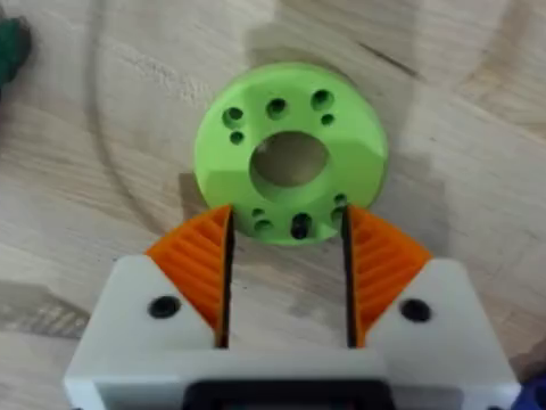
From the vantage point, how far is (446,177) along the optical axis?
209 millimetres

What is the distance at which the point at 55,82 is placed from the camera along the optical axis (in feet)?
0.631

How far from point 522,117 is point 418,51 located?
0.061 meters

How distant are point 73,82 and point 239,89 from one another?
0.081 metres

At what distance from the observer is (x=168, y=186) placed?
0.217m

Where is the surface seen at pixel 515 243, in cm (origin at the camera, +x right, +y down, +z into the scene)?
(13.4, 2.1, 22.8)

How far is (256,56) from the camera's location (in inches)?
7.20

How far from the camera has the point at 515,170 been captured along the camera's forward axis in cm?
20.6

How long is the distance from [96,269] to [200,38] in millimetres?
148

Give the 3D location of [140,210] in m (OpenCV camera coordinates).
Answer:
(-0.071, 0.003, 0.225)

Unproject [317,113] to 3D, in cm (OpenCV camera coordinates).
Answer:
(1.9, -3.9, 17.4)

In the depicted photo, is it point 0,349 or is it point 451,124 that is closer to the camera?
point 451,124

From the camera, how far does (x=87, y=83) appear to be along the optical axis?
192mm

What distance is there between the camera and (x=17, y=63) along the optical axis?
0.183m

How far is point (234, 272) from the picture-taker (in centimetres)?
24.5

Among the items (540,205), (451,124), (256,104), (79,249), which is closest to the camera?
(256,104)

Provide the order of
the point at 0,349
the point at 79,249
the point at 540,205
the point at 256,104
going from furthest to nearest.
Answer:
the point at 0,349 > the point at 79,249 > the point at 540,205 > the point at 256,104

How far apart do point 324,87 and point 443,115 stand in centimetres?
6.4

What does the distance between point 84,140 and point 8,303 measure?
0.431ft

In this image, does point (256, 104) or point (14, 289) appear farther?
point (14, 289)

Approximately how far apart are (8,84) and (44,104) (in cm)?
1.7

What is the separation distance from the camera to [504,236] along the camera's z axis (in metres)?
0.226

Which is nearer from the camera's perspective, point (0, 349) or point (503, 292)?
point (503, 292)
